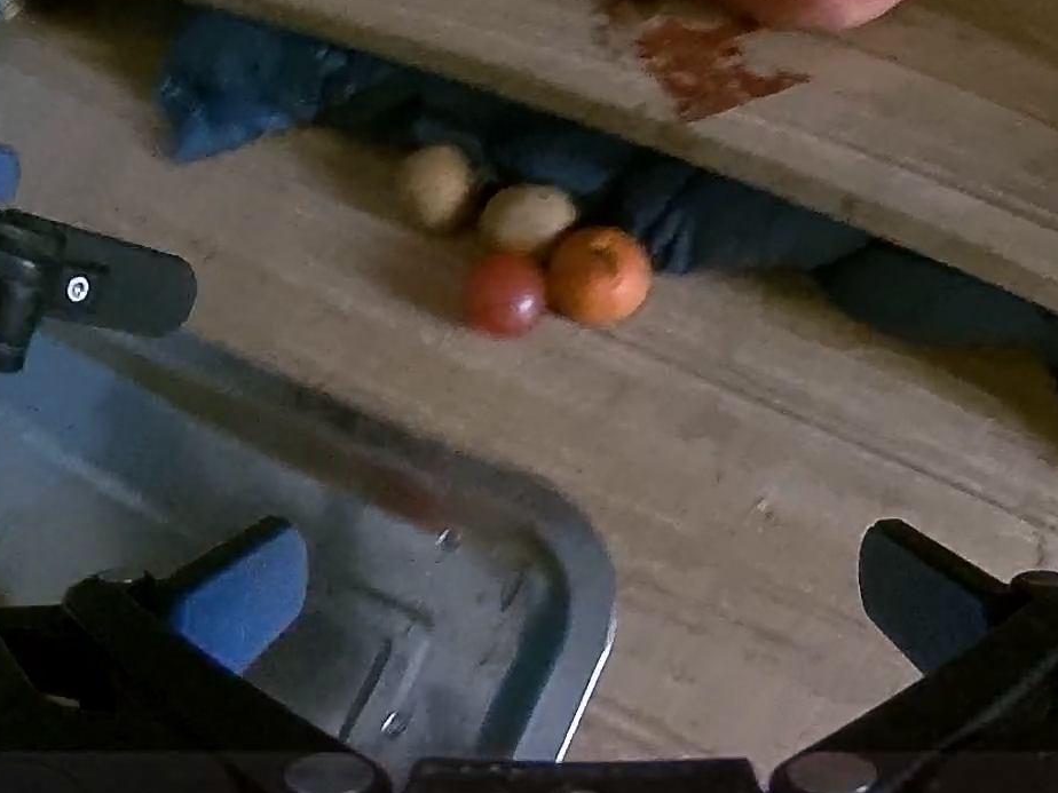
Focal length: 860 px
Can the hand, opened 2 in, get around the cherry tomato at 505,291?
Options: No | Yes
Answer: Yes
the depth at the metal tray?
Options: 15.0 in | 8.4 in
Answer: 8.4 in
